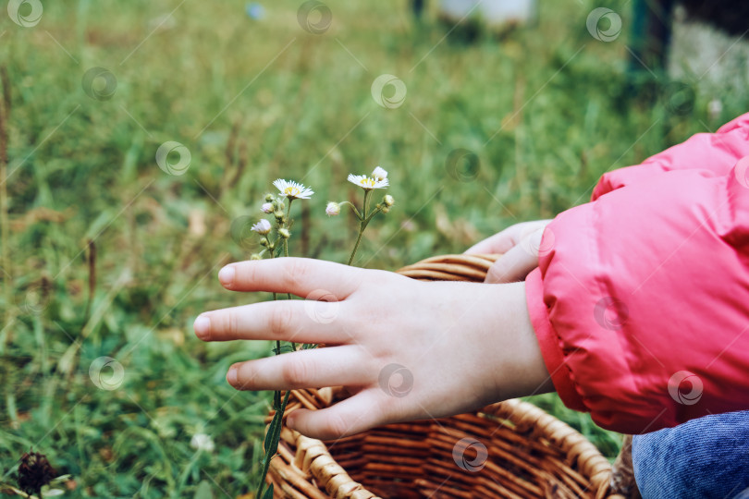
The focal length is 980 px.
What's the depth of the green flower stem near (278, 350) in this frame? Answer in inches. 14.6 in.
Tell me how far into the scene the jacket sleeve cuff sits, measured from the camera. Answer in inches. 14.0 in.
